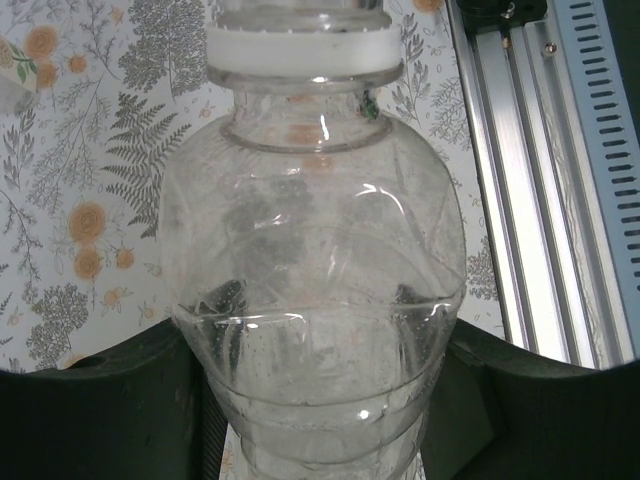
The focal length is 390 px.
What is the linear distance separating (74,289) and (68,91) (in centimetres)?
21.0

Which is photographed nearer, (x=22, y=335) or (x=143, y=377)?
(x=143, y=377)

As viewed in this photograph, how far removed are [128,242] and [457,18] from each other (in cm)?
37.7

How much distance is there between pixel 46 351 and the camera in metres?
0.37

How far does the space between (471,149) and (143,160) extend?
12.21 inches

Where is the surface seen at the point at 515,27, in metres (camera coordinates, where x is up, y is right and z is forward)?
(0.196, 0.183, 0.355)

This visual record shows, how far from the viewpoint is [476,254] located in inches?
12.97

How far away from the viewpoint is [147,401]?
0.239 ft

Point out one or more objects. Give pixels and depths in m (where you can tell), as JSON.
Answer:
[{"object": "metal rail", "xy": [540, 201], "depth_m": 0.329}, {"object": "clear bottle", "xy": [315, 301]}]

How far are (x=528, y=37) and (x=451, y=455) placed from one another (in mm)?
388

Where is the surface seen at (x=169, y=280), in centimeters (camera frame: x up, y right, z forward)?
(-3.7, -13.5, 36.0)

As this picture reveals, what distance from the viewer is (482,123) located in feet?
1.14

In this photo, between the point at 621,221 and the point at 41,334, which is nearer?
the point at 621,221

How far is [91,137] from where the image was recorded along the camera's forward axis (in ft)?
1.30

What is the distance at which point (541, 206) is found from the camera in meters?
0.33

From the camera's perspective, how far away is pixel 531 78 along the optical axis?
1.135 ft

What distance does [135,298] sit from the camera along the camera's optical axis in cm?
36.4

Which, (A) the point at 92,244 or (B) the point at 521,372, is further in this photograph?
(A) the point at 92,244
